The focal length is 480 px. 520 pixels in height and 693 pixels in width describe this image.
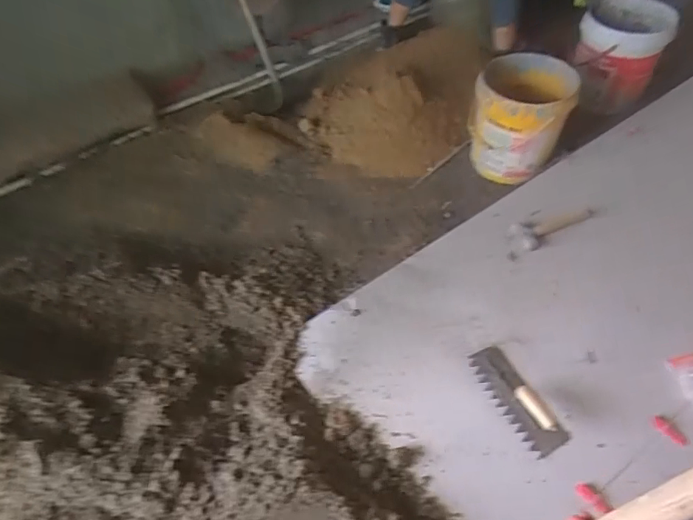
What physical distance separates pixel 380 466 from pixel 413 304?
0.465m

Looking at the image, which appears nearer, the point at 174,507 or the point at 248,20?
the point at 174,507

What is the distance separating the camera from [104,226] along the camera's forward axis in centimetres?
177.3

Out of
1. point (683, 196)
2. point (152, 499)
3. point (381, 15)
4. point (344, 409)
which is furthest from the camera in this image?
point (381, 15)

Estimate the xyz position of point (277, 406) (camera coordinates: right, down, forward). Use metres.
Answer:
(-0.163, 0.347, 1.138)

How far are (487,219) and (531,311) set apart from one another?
386 mm

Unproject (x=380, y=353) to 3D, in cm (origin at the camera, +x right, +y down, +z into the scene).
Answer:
(9.2, 25.0, 128.3)

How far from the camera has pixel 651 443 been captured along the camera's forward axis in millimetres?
1105

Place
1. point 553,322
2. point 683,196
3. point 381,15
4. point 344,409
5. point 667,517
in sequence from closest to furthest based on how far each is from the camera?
point 667,517 < point 344,409 < point 553,322 < point 683,196 < point 381,15

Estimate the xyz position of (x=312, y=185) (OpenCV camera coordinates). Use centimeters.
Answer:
(-12.5, -27.2, 174.9)

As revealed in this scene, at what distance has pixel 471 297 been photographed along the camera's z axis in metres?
1.378

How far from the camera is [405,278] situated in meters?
1.425

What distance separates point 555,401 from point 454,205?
78.4 centimetres

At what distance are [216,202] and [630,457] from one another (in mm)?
1408

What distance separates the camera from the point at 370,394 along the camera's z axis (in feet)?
3.974

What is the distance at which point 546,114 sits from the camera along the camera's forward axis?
1.563 m

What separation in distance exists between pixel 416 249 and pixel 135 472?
0.976 metres

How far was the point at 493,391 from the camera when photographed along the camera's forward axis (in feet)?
3.927

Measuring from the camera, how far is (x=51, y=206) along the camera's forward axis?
5.813 feet

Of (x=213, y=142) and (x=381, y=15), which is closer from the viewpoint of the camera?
(x=213, y=142)

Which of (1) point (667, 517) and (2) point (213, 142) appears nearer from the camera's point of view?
(1) point (667, 517)

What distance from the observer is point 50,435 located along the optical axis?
40.19 inches

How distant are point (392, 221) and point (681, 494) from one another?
1.316 m
